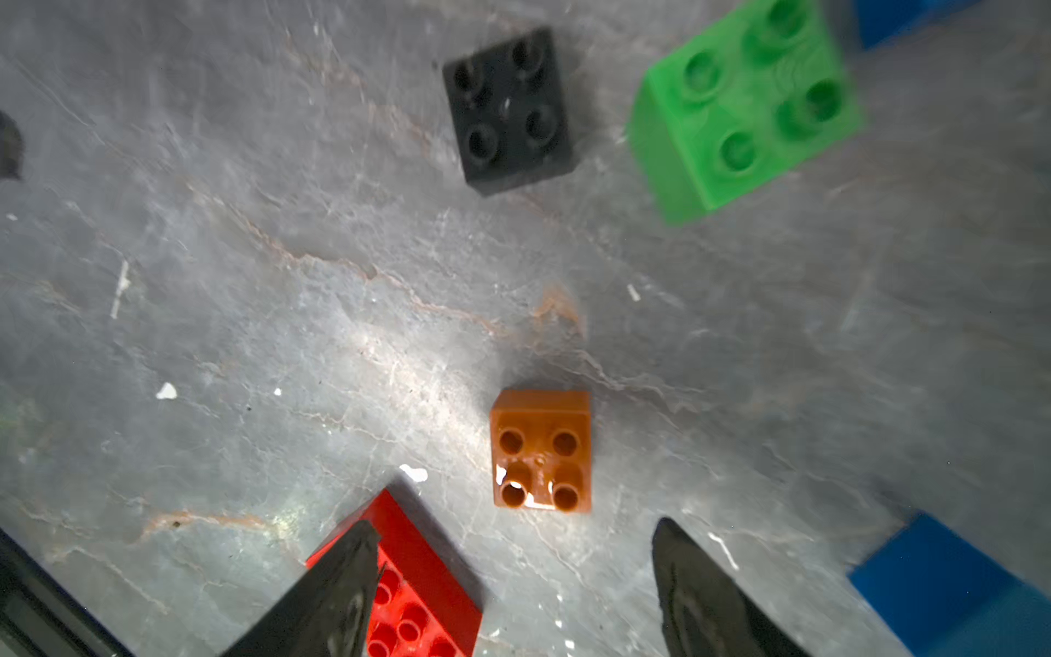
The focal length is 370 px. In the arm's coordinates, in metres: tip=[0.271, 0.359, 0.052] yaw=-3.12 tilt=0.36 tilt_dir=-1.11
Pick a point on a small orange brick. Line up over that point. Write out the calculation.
Small orange brick: pixel (540, 449)
Going straight down, the gripper lands at: (527, 492)
Error right in the picture ≈ 0.003 m
Error up in the picture ≈ 0.013 m
Picture right, in the arm's axes = (cos(yaw), sin(yaw)) = (cos(-3.12), sin(-3.12)) = (-1.000, -0.022)
Picture up, in the arm's axes = (-sin(yaw), cos(yaw)) = (0.022, -1.000)
Move = error right * picture right + error up * picture up = 0.003 * (-1.000, -0.022) + 0.013 * (0.022, -1.000) = (-0.003, -0.013) m
Goal = tip + move = (0.271, 0.359) + (-0.003, -0.013) = (0.268, 0.346) m
Length of the move = sqrt((-0.003)^2 + (-0.013)^2) = 0.013 m
Lined up before moving (within 0.02 m)? 0.013 < 0.02, so yes
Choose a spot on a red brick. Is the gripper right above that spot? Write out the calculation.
Red brick: pixel (420, 597)
Going straight down, the gripper lands at: (527, 492)
Error right in the picture ≈ -0.039 m
Error up in the picture ≈ -0.045 m
Picture right, in the arm's axes = (cos(yaw), sin(yaw)) = (cos(-3.12), sin(-3.12)) = (-1.000, -0.022)
Picture up, in the arm's axes = (-sin(yaw), cos(yaw)) = (0.022, -1.000)
Move = error right * picture right + error up * picture up = -0.039 * (-1.000, -0.022) + (-0.045) * (0.022, -1.000) = (0.038, 0.046) m
Goal = tip + move = (0.271, 0.359) + (0.038, 0.046) = (0.309, 0.405) m
Length of the move = sqrt(0.038^2 + 0.046^2) = 0.060 m
Lined up (within 0.02 m)? 0.060 >= 0.02, so no
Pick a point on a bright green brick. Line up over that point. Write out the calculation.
Bright green brick: pixel (745, 108)
Going straight down, the gripper lands at: (527, 492)
Error right in the picture ≈ 0.047 m
Error up in the picture ≈ 0.095 m
Picture right, in the arm's axes = (cos(yaw), sin(yaw)) = (cos(-3.12), sin(-3.12)) = (-1.000, -0.022)
Picture up, in the arm's axes = (-sin(yaw), cos(yaw)) = (0.022, -1.000)
Move = error right * picture right + error up * picture up = 0.047 * (-1.000, -0.022) + 0.095 * (0.022, -1.000) = (-0.045, -0.096) m
Goal = tip + move = (0.271, 0.359) + (-0.045, -0.096) = (0.226, 0.263) m
Length of the move = sqrt((-0.045)^2 + (-0.096)^2) = 0.106 m
Lined up before moving (within 0.02 m)? 0.106 >= 0.02, so no
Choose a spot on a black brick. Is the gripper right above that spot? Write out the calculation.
Black brick: pixel (509, 108)
Going straight down, the gripper lands at: (527, 492)
Error right in the picture ≈ -0.006 m
Error up in the picture ≈ 0.105 m
Picture right, in the arm's axes = (cos(yaw), sin(yaw)) = (cos(-3.12), sin(-3.12)) = (-1.000, -0.022)
Picture up, in the arm's axes = (-sin(yaw), cos(yaw)) = (0.022, -1.000)
Move = error right * picture right + error up * picture up = -0.006 * (-1.000, -0.022) + 0.105 * (0.022, -1.000) = (0.008, -0.105) m
Goal = tip + move = (0.271, 0.359) + (0.008, -0.105) = (0.279, 0.254) m
Length of the move = sqrt(0.008^2 + (-0.105)^2) = 0.105 m
Lined up (within 0.02 m)? 0.105 >= 0.02, so no
